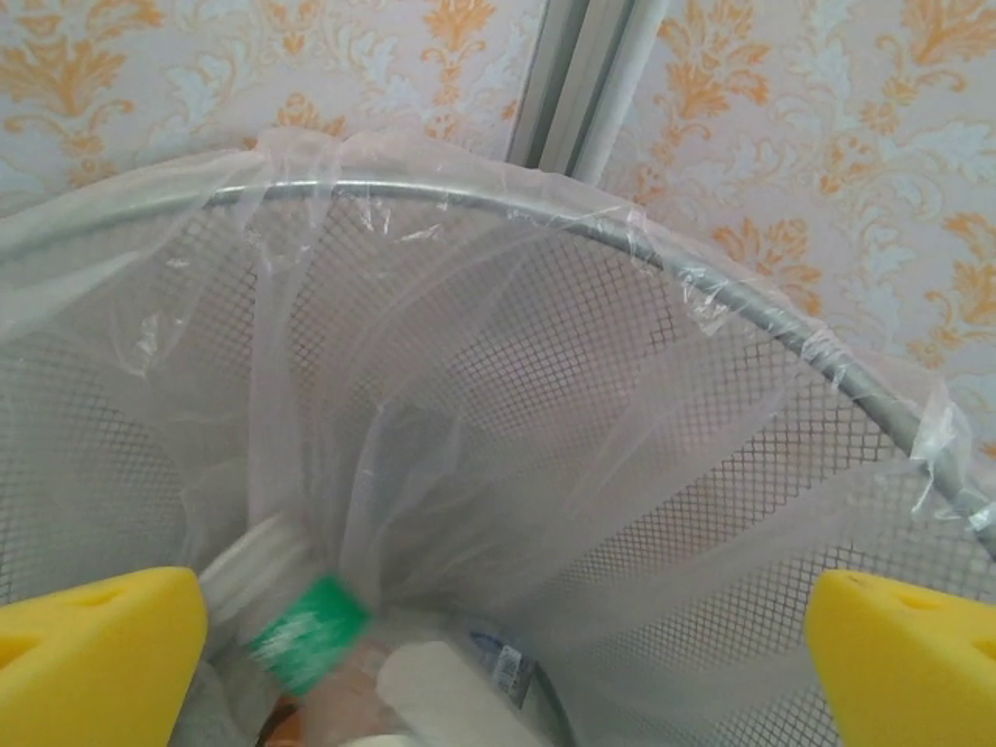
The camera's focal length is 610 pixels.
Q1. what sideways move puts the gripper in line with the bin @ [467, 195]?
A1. Left by 1.0 centimetres

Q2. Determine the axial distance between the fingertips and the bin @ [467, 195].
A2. Approx. 10.1 centimetres

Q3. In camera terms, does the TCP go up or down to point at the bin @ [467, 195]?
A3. Up

